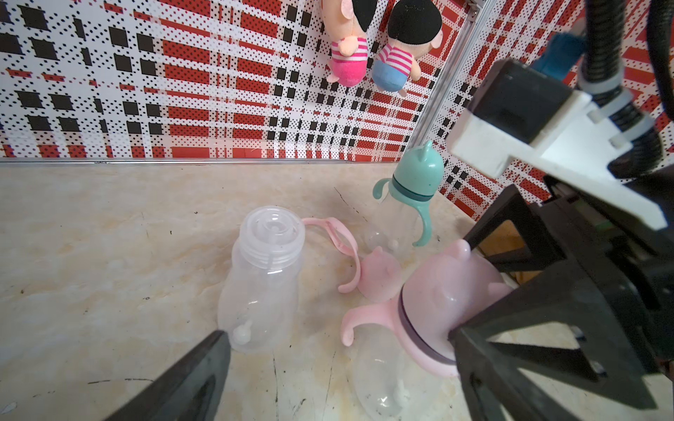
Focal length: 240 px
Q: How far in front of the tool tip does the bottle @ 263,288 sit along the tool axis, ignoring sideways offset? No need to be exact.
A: The bottle @ 263,288: 87 mm.
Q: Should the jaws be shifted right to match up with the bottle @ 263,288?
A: No
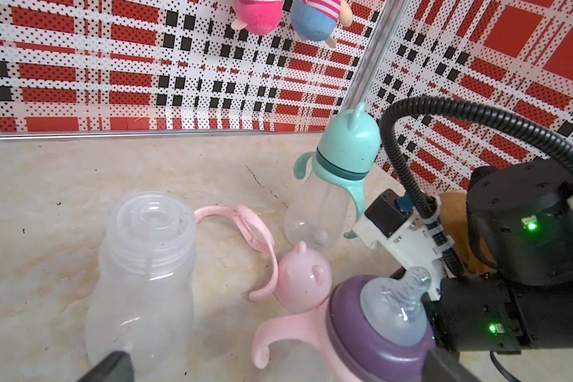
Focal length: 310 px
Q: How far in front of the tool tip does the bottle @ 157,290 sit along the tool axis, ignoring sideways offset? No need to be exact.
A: The bottle @ 157,290: 85 mm.
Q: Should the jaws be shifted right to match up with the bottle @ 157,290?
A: No
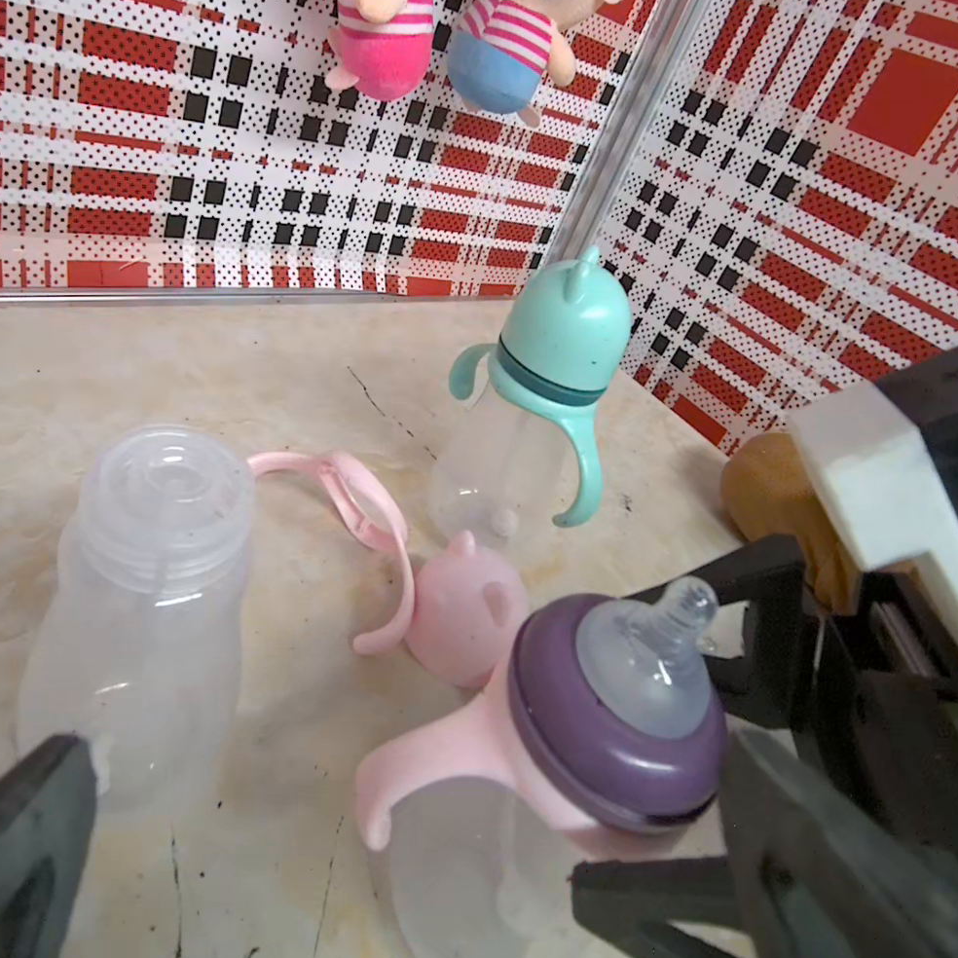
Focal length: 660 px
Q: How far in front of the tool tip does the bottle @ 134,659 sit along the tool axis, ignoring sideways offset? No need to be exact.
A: The bottle @ 134,659: 90 mm.
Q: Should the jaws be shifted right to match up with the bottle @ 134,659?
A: No
